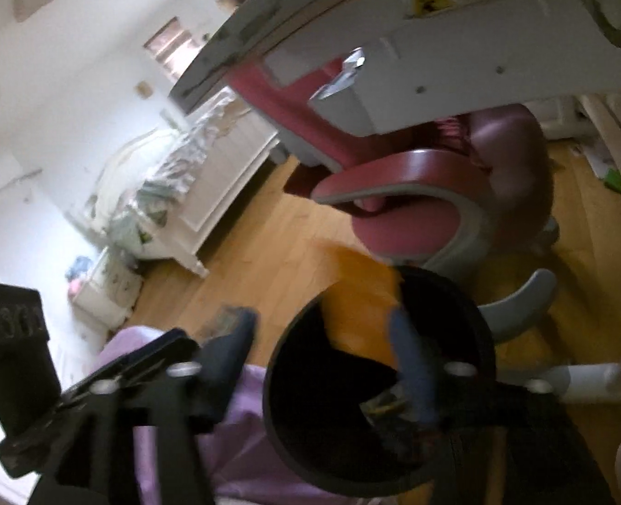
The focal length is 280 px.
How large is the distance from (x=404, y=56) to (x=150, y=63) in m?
4.672

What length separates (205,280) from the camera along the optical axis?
5.865ft

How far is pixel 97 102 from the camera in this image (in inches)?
104.06

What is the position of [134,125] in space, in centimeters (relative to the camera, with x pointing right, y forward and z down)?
(-244.7, 310.3, -173.5)

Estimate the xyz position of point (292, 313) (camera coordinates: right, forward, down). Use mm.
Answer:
(-72, 1113, 244)

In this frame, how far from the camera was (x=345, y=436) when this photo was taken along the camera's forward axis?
0.394 m

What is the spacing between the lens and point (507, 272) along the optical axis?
668 millimetres

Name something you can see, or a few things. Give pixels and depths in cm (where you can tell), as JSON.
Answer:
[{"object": "bin", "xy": [473, 320], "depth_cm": 25.2}, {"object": "orange snack wrapper", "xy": [363, 302]}]

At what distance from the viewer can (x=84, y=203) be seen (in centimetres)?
267.1

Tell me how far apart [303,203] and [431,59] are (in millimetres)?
1501

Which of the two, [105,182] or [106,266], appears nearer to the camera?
[106,266]

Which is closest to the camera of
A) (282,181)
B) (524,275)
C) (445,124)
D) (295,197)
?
(445,124)

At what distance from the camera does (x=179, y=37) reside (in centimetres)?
293.5

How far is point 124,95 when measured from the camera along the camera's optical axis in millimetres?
2922

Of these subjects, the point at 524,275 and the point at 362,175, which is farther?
the point at 524,275

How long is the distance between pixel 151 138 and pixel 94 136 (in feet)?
2.828

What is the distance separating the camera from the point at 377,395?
48.0 cm

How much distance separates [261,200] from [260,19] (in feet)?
6.659
